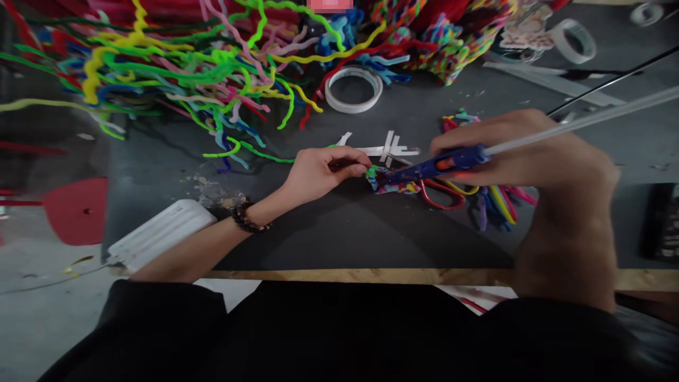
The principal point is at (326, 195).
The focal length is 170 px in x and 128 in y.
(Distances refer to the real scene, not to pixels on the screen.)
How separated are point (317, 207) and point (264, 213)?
3.40 inches

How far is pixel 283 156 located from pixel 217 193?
136mm

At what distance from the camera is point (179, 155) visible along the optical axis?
27.8 cm

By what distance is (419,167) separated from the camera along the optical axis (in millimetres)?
175

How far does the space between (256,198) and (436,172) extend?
25.3 centimetres

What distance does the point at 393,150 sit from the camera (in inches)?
10.93

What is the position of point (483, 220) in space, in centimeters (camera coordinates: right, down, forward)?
(25.5, 5.4, 27.3)

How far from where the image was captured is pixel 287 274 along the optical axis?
276mm

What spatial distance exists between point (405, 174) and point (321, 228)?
166mm

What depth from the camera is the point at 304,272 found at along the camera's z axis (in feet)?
0.907

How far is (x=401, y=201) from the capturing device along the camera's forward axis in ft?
0.901

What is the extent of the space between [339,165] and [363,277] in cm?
24.5

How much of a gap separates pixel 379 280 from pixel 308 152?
290 mm

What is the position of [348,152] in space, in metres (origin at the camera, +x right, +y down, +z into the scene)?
(0.029, -0.074, 0.218)

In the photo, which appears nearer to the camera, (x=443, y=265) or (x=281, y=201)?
(x=281, y=201)

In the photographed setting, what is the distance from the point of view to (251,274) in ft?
0.919

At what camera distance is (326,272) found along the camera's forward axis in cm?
27.8

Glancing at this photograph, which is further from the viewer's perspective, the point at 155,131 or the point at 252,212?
the point at 155,131

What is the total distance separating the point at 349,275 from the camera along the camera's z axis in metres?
0.279

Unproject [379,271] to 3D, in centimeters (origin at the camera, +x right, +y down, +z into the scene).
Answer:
(8.8, 17.0, 28.1)
